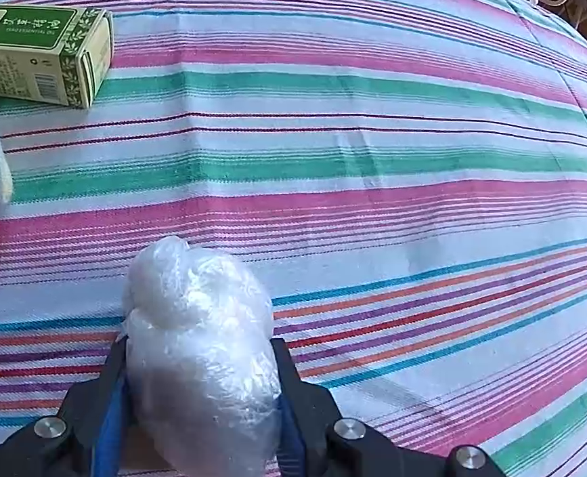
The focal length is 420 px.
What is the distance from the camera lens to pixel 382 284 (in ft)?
0.500

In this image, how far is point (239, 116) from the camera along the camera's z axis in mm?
164

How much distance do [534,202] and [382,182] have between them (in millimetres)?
104

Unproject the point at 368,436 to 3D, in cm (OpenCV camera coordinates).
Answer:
(1.7, 4.1, 7.9)

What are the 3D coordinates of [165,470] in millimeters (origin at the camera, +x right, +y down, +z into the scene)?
(-34, 69, 104)

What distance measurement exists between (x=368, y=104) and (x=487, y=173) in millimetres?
72

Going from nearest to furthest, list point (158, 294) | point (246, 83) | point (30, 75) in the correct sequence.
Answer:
point (158, 294)
point (30, 75)
point (246, 83)

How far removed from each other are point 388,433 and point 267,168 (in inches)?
4.19

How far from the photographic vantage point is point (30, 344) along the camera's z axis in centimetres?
10.5

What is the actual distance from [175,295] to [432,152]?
14.3 cm

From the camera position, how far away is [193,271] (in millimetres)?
106

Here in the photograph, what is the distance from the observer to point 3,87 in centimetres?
13.0

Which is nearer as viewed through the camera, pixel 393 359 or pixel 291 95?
pixel 393 359

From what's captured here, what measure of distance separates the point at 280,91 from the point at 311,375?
0.119m

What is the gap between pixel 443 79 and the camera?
220mm

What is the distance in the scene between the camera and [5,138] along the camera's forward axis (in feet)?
0.426

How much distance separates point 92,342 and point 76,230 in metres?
0.039

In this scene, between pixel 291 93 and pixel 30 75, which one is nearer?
pixel 30 75

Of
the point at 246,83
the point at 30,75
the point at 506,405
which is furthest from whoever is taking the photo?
the point at 246,83

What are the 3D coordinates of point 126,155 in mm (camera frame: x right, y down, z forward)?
(-61, -31, 143)

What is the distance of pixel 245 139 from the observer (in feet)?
0.524

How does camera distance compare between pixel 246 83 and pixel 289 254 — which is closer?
pixel 289 254

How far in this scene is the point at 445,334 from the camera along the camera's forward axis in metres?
0.152
